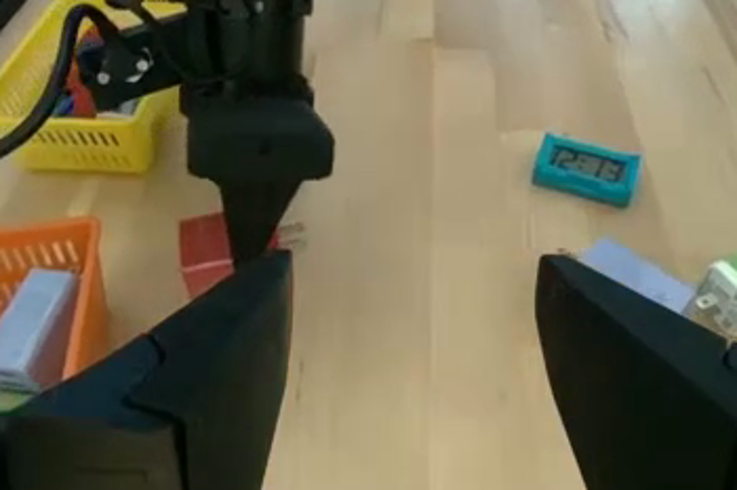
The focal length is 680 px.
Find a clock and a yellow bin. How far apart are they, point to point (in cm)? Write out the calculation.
Clock: pixel (584, 169), depth ~ 43.3 cm
Yellow bin: pixel (78, 144), depth ~ 43.8 cm
Gap in the image plane ~ 32.4 cm
Depth gap = 43.8 - 43.3 = 0.5 cm
Distance = sqrt(gap in the image plane**2 + depth gap**2) = sqrt(32.4**2 + 0.5**2) = 32.4 cm
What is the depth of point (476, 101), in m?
0.505
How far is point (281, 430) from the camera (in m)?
0.330
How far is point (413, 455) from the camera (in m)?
0.318
